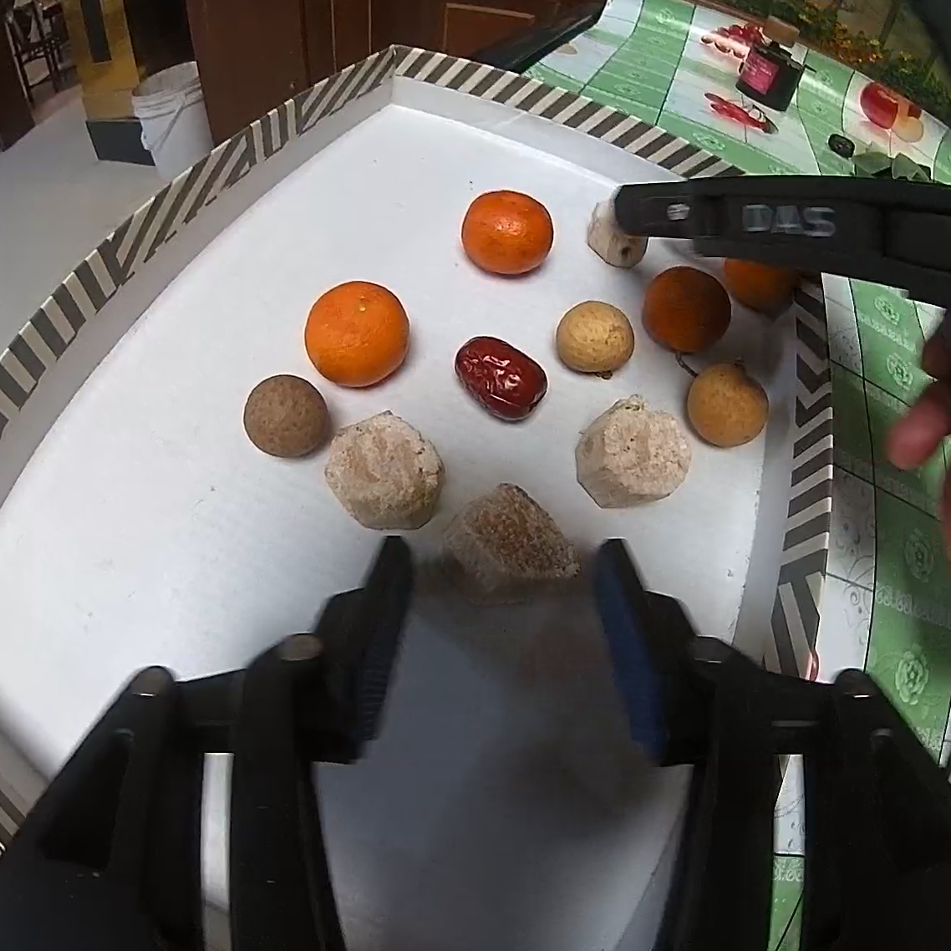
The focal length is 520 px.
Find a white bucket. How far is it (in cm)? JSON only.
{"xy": [165, 101], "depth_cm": 110.7}
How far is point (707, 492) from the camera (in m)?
0.15
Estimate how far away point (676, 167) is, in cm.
20.8
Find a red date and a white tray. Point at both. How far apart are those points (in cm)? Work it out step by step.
Red date: pixel (500, 377), depth ≈ 14.3 cm
White tray: pixel (96, 524), depth ≈ 11.2 cm
Gap in the image plane ≈ 12.3 cm
Depth gap = 14.3 - 11.2 = 3.1 cm
Distance = sqrt(gap in the image plane^2 + depth gap^2) = sqrt(12.3^2 + 3.1^2) = 12.7 cm
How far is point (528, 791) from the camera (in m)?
0.10
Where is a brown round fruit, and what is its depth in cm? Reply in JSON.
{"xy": [287, 418], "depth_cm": 12.4}
